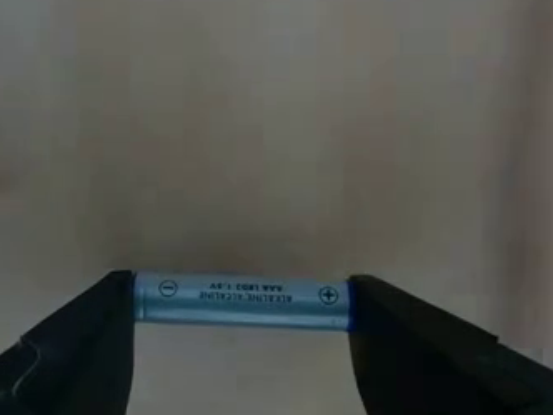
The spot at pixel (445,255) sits 119 millimetres from the camera.
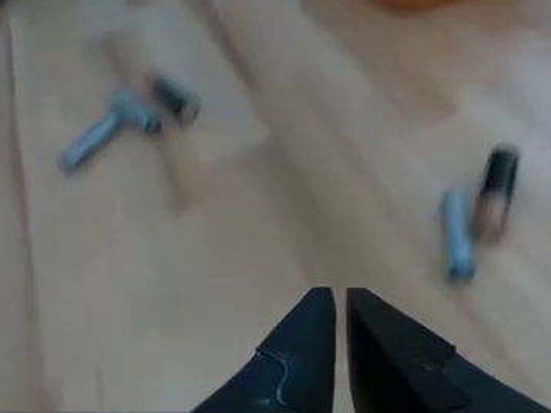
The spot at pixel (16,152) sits 298 millimetres from the camera.
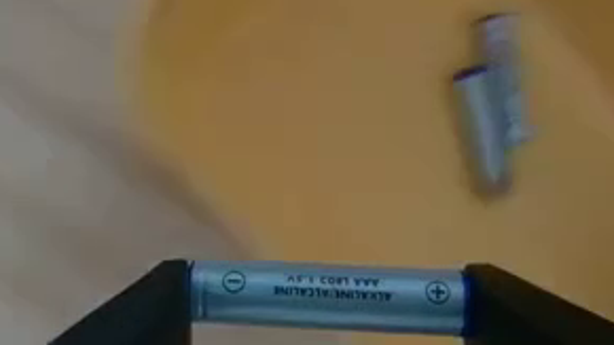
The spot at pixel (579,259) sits 245 millimetres from the camera.
